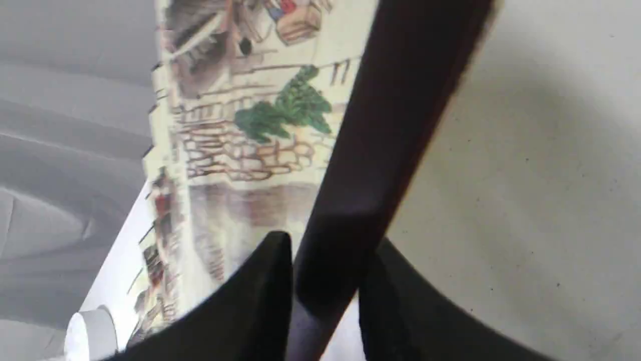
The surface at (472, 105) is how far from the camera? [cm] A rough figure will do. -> 20 cm from the camera.
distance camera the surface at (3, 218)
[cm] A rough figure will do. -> I'd say 121 cm.
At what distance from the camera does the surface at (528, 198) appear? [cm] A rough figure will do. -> 17 cm or so.
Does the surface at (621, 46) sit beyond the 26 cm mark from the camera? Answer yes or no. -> no
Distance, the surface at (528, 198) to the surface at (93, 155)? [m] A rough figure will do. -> 1.41 m
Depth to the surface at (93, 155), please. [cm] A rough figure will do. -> Around 136 cm.
